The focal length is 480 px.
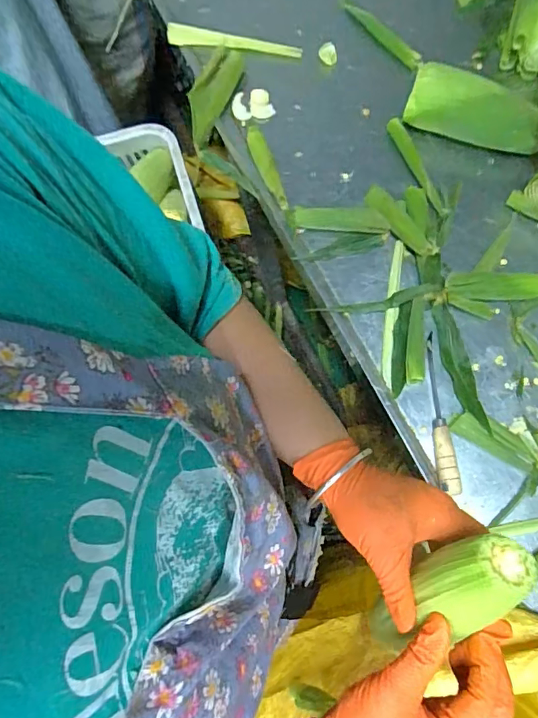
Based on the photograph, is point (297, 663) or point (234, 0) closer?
point (297, 663)

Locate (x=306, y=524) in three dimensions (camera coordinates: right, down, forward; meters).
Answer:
(0.040, 0.172, 0.476)

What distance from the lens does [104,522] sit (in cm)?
21.2

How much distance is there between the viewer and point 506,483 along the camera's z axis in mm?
553

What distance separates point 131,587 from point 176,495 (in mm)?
46

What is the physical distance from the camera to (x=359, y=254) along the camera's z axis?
67.0 centimetres

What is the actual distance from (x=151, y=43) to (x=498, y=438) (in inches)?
46.82

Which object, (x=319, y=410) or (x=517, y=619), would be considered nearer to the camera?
(x=319, y=410)

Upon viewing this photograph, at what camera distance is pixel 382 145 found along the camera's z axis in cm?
71.3

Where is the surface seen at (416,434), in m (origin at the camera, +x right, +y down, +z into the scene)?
(0.189, 0.098, 0.587)

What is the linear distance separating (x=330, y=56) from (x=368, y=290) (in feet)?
1.144

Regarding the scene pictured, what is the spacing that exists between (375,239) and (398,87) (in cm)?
24.0

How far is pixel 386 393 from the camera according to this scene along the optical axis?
606 millimetres

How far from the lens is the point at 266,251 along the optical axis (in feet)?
3.944

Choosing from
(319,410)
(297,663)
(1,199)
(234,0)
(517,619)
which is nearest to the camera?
(1,199)

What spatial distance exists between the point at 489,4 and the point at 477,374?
0.556 metres

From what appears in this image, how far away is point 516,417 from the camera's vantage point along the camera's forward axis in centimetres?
57.7

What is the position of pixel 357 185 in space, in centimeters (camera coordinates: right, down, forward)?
(12.7, -22.9, 69.2)

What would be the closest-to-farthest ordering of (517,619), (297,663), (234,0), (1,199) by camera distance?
(1,199)
(517,619)
(297,663)
(234,0)

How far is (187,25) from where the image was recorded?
803 mm

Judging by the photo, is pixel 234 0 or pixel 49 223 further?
pixel 234 0

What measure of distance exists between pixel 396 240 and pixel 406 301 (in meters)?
0.091

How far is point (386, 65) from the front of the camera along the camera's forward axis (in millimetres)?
772
